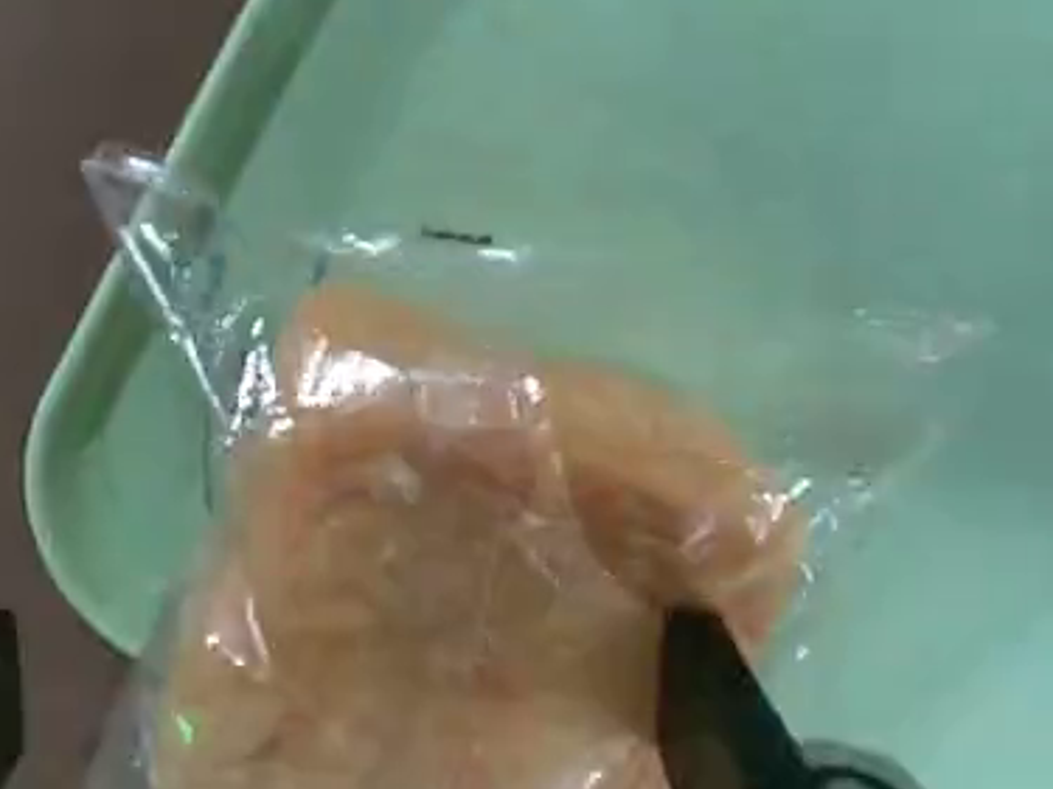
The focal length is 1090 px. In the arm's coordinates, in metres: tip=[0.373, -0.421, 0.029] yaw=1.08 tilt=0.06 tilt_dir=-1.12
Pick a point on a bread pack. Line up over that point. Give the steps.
Bread pack: at (456, 641)
Going straight down, the gripper lands at: (345, 629)
Error right in the image ≈ 0.016 m
Error up in the image ≈ 0.005 m
Image right, in the arm's axes = (cos(yaw), sin(yaw)) = (cos(1.08), sin(1.08)) = (0.471, 0.882)
Image up, in the arm's axes = (-sin(yaw), cos(yaw)) = (-0.882, 0.471)
Move = error right × image right + error up × image up = 0.016 × (0.471, 0.882) + 0.005 × (-0.882, 0.471) = (0.003, 0.016) m
Goal = tip + move = (0.373, -0.421) + (0.003, 0.016) = (0.376, -0.405) m
Length of the move = √(0.003² + 0.016²) = 0.016 m
Lined up to begin with (within 0.02 m)? 0.016 < 0.02, so yes
